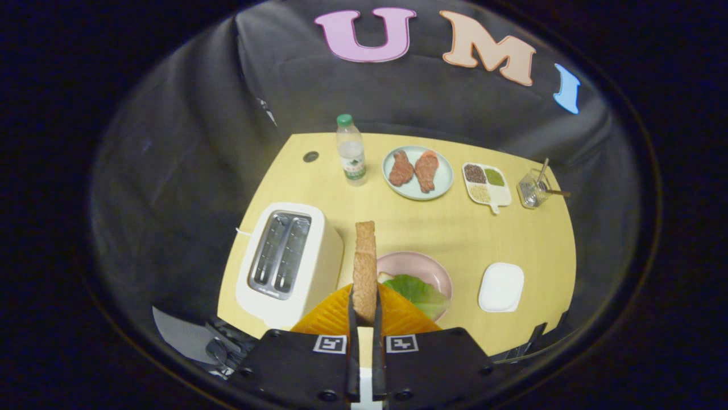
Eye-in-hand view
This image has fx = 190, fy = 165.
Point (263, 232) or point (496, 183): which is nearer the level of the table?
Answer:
point (496, 183)
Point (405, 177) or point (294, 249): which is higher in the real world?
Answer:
point (294, 249)
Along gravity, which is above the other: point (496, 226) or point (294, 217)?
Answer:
point (294, 217)
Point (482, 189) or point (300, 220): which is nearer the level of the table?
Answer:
point (482, 189)
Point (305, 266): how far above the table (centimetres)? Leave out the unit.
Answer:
16.4
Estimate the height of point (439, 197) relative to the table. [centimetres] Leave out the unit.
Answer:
0.0
